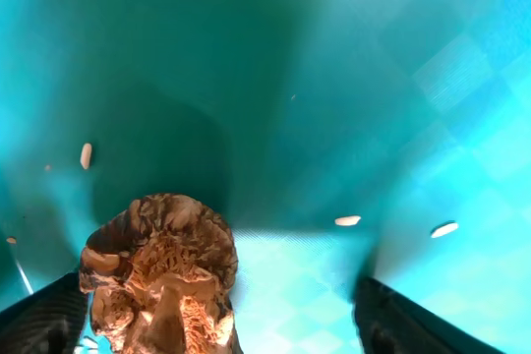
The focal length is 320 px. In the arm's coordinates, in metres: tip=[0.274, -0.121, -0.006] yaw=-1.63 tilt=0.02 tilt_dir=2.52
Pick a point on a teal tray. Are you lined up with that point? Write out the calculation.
Teal tray: pixel (350, 88)
Going straight down, the gripper lands at: (219, 290)
Error right in the picture ≈ 0.028 m
Error up in the picture ≈ 0.060 m
Picture right, in the arm's axes = (cos(yaw), sin(yaw)) = (cos(-1.63), sin(-1.63)) = (-0.059, -0.998)
Picture up, in the arm's axes = (-sin(yaw), cos(yaw)) = (0.998, -0.059)
Move = error right * picture right + error up * picture up = 0.028 * (-0.059, -0.998) + 0.060 * (0.998, -0.059) = (0.058, -0.031) m
New position = tip + move = (0.274, -0.121) + (0.058, -0.031) = (0.332, -0.152) m
Length of the move = sqrt(0.058^2 + (-0.031)^2) = 0.066 m
Lined up (within 0.02 m)? 0.066 >= 0.02, so no
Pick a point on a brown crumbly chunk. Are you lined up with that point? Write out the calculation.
Brown crumbly chunk: pixel (161, 270)
Going straight down, the gripper lands at: (219, 290)
Error right in the picture ≈ -0.013 m
Error up in the picture ≈ 0.020 m
Picture right, in the arm's axes = (cos(yaw), sin(yaw)) = (cos(-1.63), sin(-1.63)) = (-0.059, -0.998)
Picture up, in the arm's axes = (-sin(yaw), cos(yaw)) = (0.998, -0.059)
Move = error right * picture right + error up * picture up = -0.013 * (-0.059, -0.998) + 0.020 * (0.998, -0.059) = (0.021, 0.012) m
New position = tip + move = (0.274, -0.121) + (0.021, 0.012) = (0.295, -0.109) m
Length of the move = sqrt(0.021^2 + 0.012^2) = 0.024 m
Lined up (within 0.02 m)? 0.024 >= 0.02, so no
